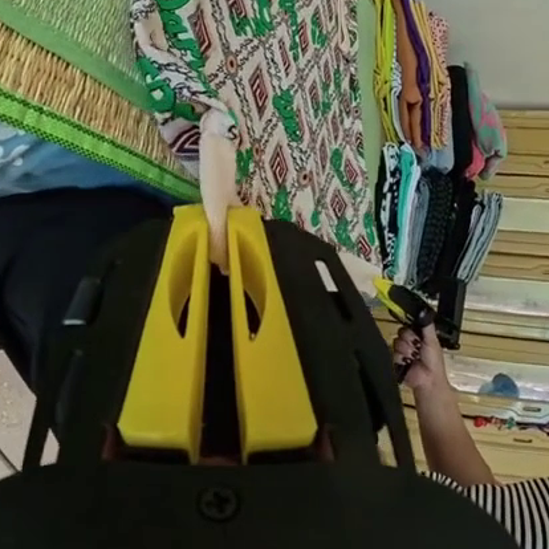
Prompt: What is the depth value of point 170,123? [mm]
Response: roughly 276 millimetres

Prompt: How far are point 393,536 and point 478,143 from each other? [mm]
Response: roughly 1763 millimetres

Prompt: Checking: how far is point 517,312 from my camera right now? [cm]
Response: roughly 178.2 centimetres

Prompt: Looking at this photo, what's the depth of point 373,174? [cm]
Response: roughly 109.1 centimetres

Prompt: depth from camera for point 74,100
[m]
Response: roughly 0.205 metres

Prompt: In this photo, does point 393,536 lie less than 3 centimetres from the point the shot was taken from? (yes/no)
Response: no

